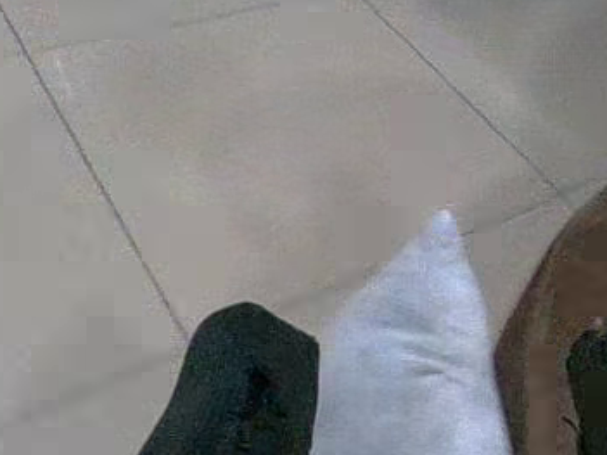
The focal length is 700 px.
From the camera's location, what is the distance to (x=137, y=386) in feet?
2.421

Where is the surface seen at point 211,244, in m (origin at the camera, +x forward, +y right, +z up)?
(0.861, -0.106, -0.022)

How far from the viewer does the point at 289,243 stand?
2.852 feet

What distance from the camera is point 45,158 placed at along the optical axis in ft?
3.065

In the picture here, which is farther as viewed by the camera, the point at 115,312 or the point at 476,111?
the point at 476,111

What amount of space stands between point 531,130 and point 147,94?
0.556m

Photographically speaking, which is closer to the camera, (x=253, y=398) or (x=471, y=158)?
(x=253, y=398)

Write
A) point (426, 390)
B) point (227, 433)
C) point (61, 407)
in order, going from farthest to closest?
point (61, 407) → point (426, 390) → point (227, 433)

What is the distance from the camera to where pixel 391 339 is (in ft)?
1.110

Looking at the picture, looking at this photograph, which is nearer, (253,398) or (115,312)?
(253,398)

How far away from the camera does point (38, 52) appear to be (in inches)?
41.82

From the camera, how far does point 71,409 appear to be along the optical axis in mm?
719

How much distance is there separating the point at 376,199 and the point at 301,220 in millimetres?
105

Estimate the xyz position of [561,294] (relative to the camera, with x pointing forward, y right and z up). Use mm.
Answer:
(380, 145, -38)

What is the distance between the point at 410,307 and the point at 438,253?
3.8cm

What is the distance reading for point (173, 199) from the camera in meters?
0.902

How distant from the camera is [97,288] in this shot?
0.814 m

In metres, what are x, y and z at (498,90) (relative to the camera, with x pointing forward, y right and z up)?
(1.098, 0.309, 0.215)

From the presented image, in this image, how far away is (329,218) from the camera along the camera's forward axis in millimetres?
898

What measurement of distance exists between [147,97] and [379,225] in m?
0.375

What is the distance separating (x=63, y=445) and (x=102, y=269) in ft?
0.695

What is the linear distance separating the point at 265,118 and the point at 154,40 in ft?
0.750

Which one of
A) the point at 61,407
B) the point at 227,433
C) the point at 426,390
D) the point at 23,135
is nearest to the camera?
the point at 227,433
